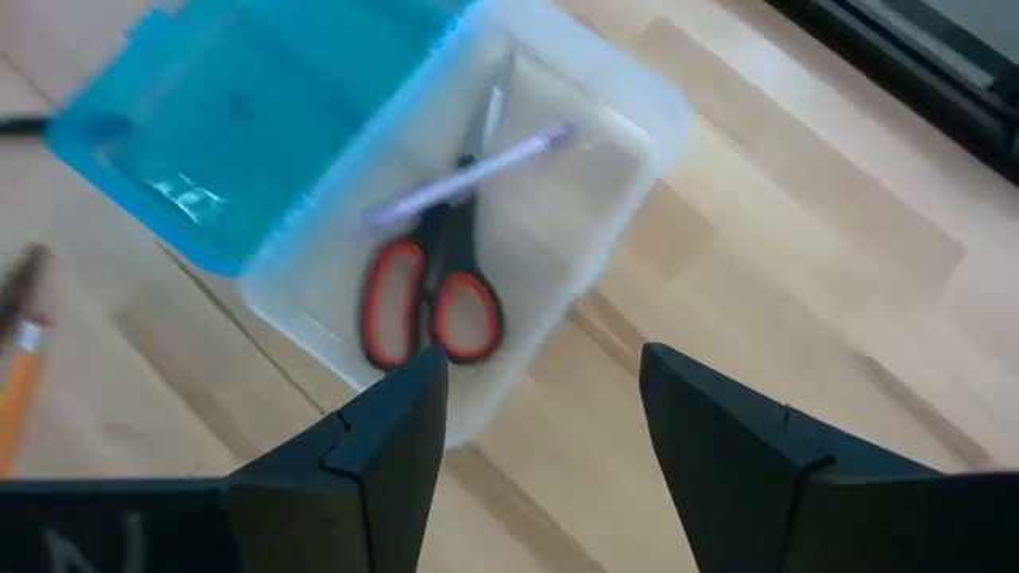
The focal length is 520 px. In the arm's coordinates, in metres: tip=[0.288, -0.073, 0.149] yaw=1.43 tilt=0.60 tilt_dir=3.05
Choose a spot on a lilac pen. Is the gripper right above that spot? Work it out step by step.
Lilac pen: at (443, 191)
Going straight down, the gripper lands at: (537, 398)
Gap right in the image ≈ -0.048 m
Gap up in the image ≈ 0.105 m
Image right, in the arm's axes = (cos(yaw), sin(yaw)) = (cos(1.43), sin(1.43)) = (0.140, 0.990)
Image up, in the arm's axes = (-sin(yaw), cos(yaw)) = (-0.990, 0.140)
Move = gap right * image right + gap up * image up = -0.048 * (0.140, 0.990) + 0.105 * (-0.990, 0.140) = (-0.111, -0.033) m
New position = tip + move = (0.288, -0.073) + (-0.111, -0.033) = (0.177, -0.106) m
Length of the move = sqrt((-0.111)^2 + (-0.033)^2) = 0.116 m
Lined up (within 0.02 m)? 0.116 >= 0.02, so no
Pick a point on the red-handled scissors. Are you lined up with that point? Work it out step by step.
Red-handled scissors: at (440, 280)
Going straight down, the gripper lands at: (537, 398)
Gap right in the image ≈ -0.050 m
Gap up in the image ≈ 0.059 m
Image right, in the arm's axes = (cos(yaw), sin(yaw)) = (cos(1.43), sin(1.43)) = (0.140, 0.990)
Image up, in the arm's axes = (-sin(yaw), cos(yaw)) = (-0.990, 0.140)
Move = gap right * image right + gap up * image up = -0.050 * (0.140, 0.990) + 0.059 * (-0.990, 0.140) = (-0.065, -0.041) m
New position = tip + move = (0.288, -0.073) + (-0.065, -0.041) = (0.223, -0.114) m
Length of the move = sqrt((-0.065)^2 + (-0.041)^2) = 0.077 m
Lined up (within 0.02 m)? 0.077 >= 0.02, so no
